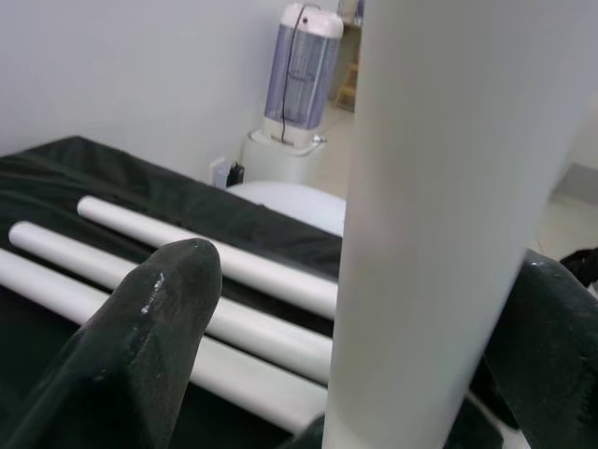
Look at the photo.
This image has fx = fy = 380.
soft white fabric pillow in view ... no
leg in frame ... yes
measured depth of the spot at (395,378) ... 7.5 cm
